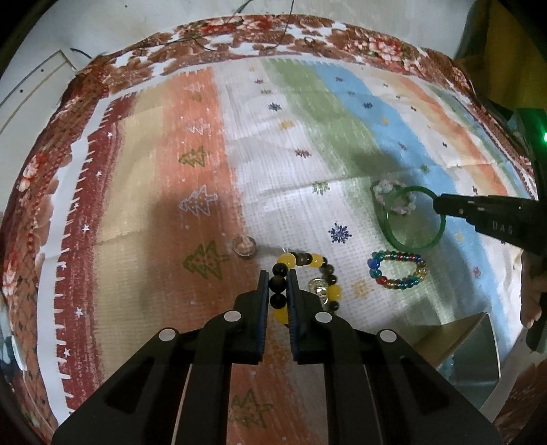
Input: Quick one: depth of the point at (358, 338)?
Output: 6.3 centimeters.
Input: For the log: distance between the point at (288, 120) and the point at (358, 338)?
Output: 29.9 centimeters.
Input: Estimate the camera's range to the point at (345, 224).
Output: 21.3 centimeters.
